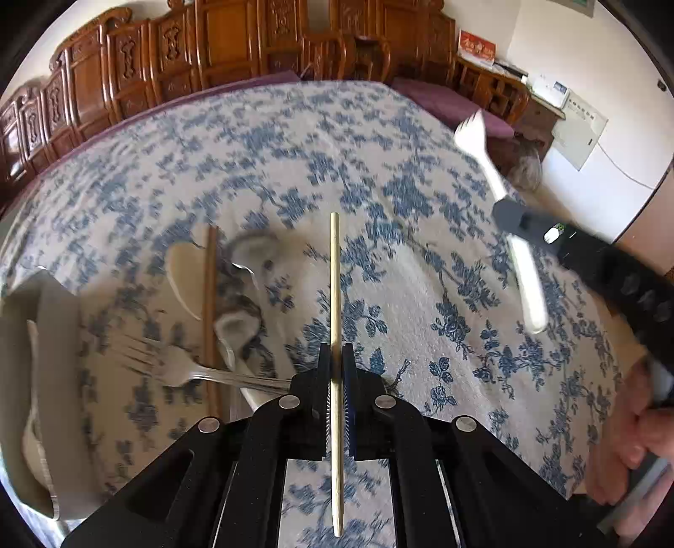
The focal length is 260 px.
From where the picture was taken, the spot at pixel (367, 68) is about 61.8cm away.
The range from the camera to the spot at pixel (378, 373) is 15.7cm.
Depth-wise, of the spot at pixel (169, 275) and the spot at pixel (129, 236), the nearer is the spot at pixel (169, 275).
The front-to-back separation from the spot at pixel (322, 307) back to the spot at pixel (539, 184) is 101.5cm.
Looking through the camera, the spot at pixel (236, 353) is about 14.7cm away.
